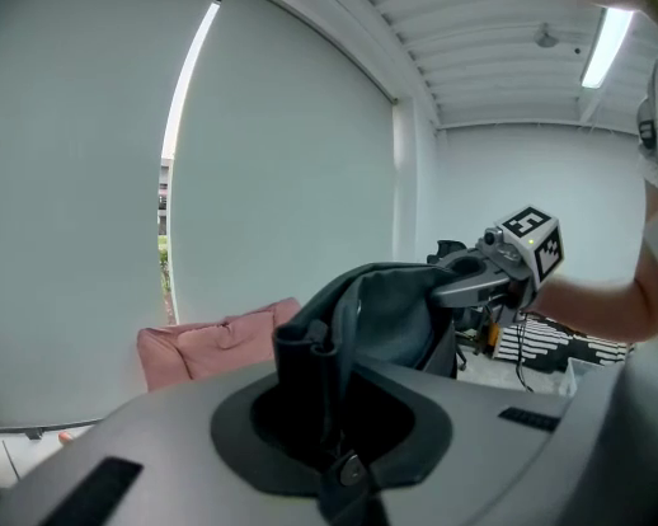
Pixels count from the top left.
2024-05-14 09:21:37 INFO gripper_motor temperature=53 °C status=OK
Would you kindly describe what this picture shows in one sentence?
A person's arm is beside a gripper bearing printed markers, which is holding a dark, leather-like item in a bright room with pale window blinds and a pink cushioned seat.
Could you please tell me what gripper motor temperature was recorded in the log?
53 °C
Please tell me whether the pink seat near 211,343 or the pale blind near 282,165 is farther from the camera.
The pale blind.
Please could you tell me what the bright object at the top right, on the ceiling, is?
A long ceiling light
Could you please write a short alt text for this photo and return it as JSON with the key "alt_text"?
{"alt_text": "A gripper with black and white square markers holds dark, leathery material in a white-walled room with large pale blinds."}
